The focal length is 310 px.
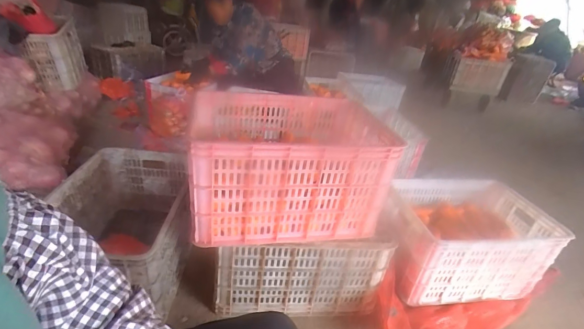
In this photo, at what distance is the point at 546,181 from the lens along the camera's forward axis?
1695mm

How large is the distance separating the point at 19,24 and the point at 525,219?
6.903ft

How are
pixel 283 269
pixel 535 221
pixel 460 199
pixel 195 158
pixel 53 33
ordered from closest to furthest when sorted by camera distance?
pixel 195 158, pixel 283 269, pixel 535 221, pixel 460 199, pixel 53 33

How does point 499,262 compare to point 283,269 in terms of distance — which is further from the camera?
point 499,262

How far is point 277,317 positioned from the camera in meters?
0.46

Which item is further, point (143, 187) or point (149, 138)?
point (149, 138)

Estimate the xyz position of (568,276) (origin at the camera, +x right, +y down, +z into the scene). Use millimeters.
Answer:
(992, 403, 1106)

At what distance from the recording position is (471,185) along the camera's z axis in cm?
115.3

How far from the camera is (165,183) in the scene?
3.662 feet

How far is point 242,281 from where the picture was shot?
0.81 m

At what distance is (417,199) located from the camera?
1.15 metres

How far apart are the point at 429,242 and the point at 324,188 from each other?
39.8 cm

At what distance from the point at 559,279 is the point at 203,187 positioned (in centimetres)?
126.4

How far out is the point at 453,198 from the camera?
45.10 inches

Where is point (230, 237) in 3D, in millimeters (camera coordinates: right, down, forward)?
(-147, 174, 725)

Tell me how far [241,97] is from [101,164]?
57.0 cm

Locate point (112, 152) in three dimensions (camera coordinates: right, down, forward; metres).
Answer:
(-0.632, -0.043, 1.068)

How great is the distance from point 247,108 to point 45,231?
2.100 ft

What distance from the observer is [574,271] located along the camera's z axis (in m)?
1.14

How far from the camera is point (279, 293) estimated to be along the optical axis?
0.84 meters

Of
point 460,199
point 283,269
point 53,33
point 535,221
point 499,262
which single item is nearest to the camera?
point 283,269

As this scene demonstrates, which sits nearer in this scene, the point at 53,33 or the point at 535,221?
the point at 535,221

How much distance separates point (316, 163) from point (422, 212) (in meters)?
0.57
